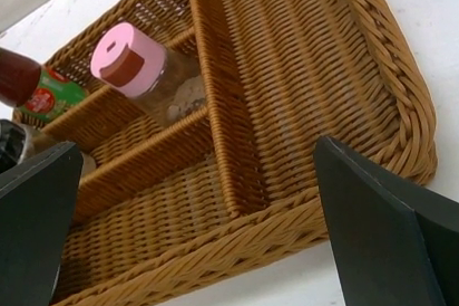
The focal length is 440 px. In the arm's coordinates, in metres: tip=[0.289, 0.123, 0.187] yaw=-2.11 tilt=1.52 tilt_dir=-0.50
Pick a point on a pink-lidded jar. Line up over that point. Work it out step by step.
Pink-lidded jar: pixel (158, 77)
Going straight down, the gripper lands at: (379, 254)
Offset right in the image ≈ -0.102 m
Offset up in the image ≈ 0.128 m
Image right, in the arm's axes = (cos(yaw), sin(yaw)) = (cos(-2.11), sin(-2.11)) = (-0.513, -0.858)
Image up, in the arm's axes = (-sin(yaw), cos(yaw)) = (0.858, -0.513)
Move = offset right × image right + offset up × image up = -0.102 × (-0.513, -0.858) + 0.128 × (0.858, -0.513) = (0.162, 0.022) m
Target = tip + move = (0.289, 0.123) + (0.162, 0.022) = (0.451, 0.145) m
Distance to move = √(0.162² + 0.022²) = 0.163 m
Lined up already (within 0.02 m)? 0.163 ≥ 0.02, so no
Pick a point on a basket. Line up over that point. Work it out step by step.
Basket: pixel (198, 202)
Going straight down, the gripper lands at: (379, 254)
Offset right in the image ≈ -0.130 m
Offset up in the image ≈ 0.063 m
Image right, in the arm's axes = (cos(yaw), sin(yaw)) = (cos(-2.11), sin(-2.11)) = (-0.513, -0.858)
Image up, in the arm's axes = (-sin(yaw), cos(yaw)) = (0.858, -0.513)
Move = offset right × image right + offset up × image up = -0.130 × (-0.513, -0.858) + 0.063 × (0.858, -0.513) = (0.121, 0.079) m
Target = tip + move = (0.289, 0.123) + (0.121, 0.079) = (0.410, 0.202) m
Distance to move = √(0.121² + 0.079²) = 0.145 m
Lined up already (within 0.02 m)? 0.145 ≥ 0.02, so no
